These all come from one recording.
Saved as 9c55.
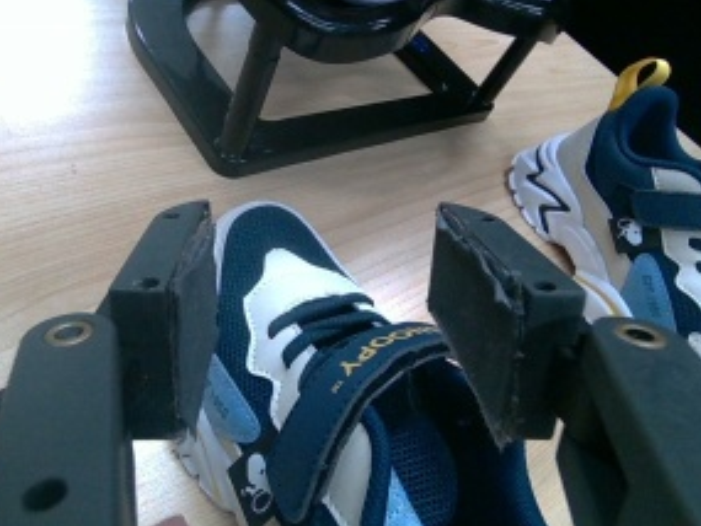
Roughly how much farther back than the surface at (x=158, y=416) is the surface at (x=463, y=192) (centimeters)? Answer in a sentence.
The depth offset of the surface at (x=463, y=192) relative to the surface at (x=158, y=416) is 30.2 centimeters.
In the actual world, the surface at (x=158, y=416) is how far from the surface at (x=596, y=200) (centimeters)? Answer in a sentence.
The real-world distance between the surface at (x=158, y=416) and the surface at (x=596, y=200) is approximately 33.5 centimeters.
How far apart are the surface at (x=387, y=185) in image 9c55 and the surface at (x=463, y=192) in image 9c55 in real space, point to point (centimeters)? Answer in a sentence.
In the real scene, the surface at (x=387, y=185) in image 9c55 and the surface at (x=463, y=192) in image 9c55 are separated by 6.2 centimeters, point to point.
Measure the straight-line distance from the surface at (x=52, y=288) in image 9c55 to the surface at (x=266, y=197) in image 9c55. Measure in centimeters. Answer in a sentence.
Between the surface at (x=52, y=288) in image 9c55 and the surface at (x=266, y=197) in image 9c55, the distance is 12.7 centimeters.
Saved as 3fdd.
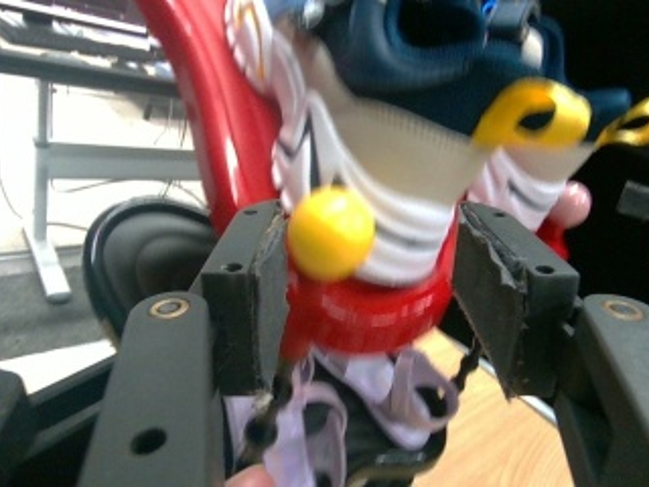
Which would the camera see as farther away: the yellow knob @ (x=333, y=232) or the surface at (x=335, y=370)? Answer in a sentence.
Of the yellow knob @ (x=333, y=232) and the surface at (x=335, y=370), the more remote from the camera is the surface at (x=335, y=370).
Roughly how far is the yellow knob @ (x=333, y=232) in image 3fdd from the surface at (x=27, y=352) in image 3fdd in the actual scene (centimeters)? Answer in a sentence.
The 3D distance between the yellow knob @ (x=333, y=232) in image 3fdd and the surface at (x=27, y=352) in image 3fdd comes to 142.0 centimeters.
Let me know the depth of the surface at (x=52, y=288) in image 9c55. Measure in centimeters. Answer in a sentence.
From the lens, the surface at (x=52, y=288) in image 9c55 is about 21.7 centimeters away.
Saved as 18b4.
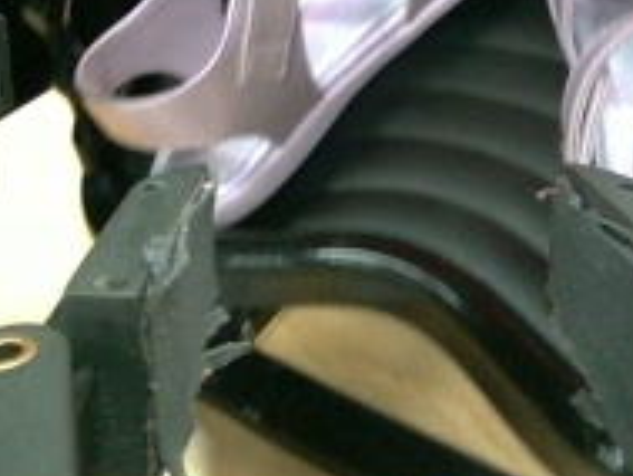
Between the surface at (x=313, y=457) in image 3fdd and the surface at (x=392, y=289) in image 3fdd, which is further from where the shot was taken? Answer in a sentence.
For the surface at (x=392, y=289) in image 3fdd versus the surface at (x=313, y=457) in image 3fdd, the deeper object is the surface at (x=313, y=457) in image 3fdd.
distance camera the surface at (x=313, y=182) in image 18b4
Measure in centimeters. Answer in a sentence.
The photo places the surface at (x=313, y=182) in image 18b4 at a depth of 23.3 centimeters.
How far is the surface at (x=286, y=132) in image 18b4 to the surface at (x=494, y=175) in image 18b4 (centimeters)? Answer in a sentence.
The vector from the surface at (x=286, y=132) in image 18b4 to the surface at (x=494, y=175) in image 18b4 has a length of 6.2 centimeters.
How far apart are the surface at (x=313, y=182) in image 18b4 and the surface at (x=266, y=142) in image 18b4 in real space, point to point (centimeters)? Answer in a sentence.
The estimated distance from the surface at (x=266, y=142) in image 18b4 to the surface at (x=313, y=182) in image 18b4 is 2.5 centimeters.
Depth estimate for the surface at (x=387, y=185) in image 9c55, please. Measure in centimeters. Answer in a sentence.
By my estimate, the surface at (x=387, y=185) in image 9c55 is 35.4 centimeters from the camera.
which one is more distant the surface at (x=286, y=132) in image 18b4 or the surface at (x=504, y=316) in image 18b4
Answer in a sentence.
Between the surface at (x=286, y=132) in image 18b4 and the surface at (x=504, y=316) in image 18b4, the greater distance from the camera belongs to the surface at (x=286, y=132) in image 18b4.
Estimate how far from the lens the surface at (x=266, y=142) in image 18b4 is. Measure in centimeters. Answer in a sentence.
The range from the camera to the surface at (x=266, y=142) in image 18b4 is 21.6 centimeters.
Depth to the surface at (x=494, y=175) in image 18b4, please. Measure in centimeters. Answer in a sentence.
Along the camera's viewing axis, the surface at (x=494, y=175) in image 18b4 is 21.2 centimeters out.
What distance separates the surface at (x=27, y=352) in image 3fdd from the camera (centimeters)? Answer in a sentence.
The surface at (x=27, y=352) in image 3fdd sits 125.4 centimeters from the camera.
